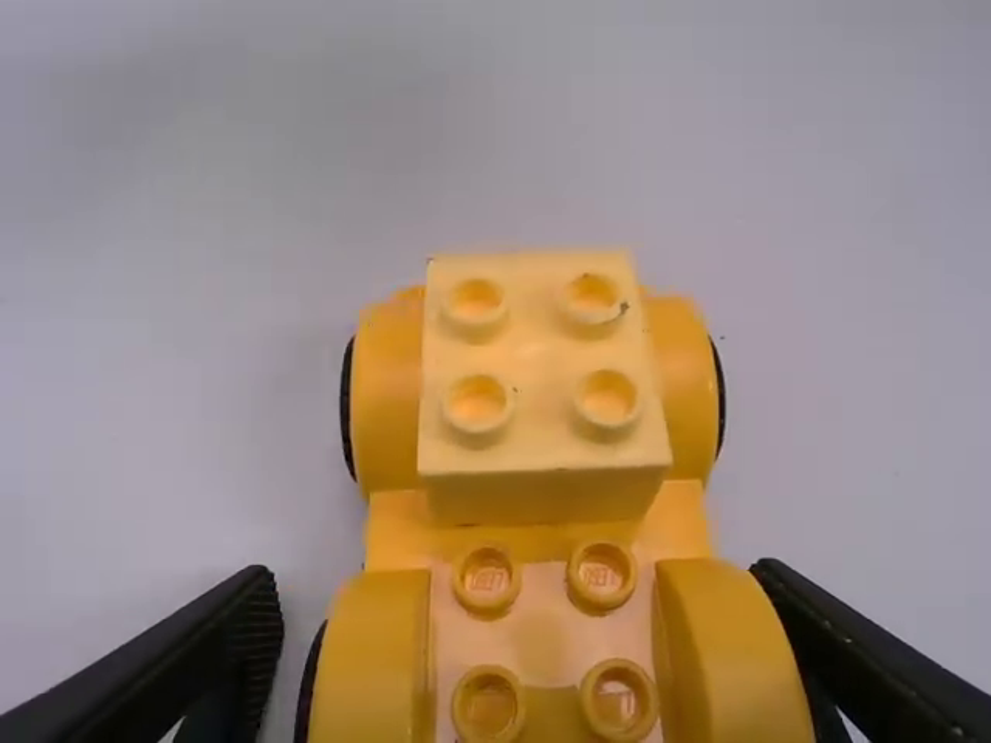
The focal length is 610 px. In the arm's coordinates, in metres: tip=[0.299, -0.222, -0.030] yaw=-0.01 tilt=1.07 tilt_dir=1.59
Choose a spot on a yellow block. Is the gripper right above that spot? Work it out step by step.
Yellow block: pixel (542, 410)
Spot straight below the gripper: (511, 596)
Error right in the picture ≈ 0.005 m
Error up in the picture ≈ 0.015 m
Picture right, in the arm's axes = (cos(yaw), sin(yaw)) = (cos(-0.01), sin(-0.01)) = (1.000, -0.010)
Picture up, in the arm's axes = (-sin(yaw), cos(yaw)) = (0.010, 1.000)
Move = error right × picture right + error up × picture up = 0.005 × (1.000, -0.010) + 0.015 × (0.010, 1.000) = (0.005, 0.015) m
Goal = tip + move = (0.299, -0.222) + (0.005, 0.015) = (0.304, -0.207) m
Length of the move = √(0.005² + 0.015²) = 0.016 m
Lined up (within 0.02 m)? 0.016 < 0.02, so yes
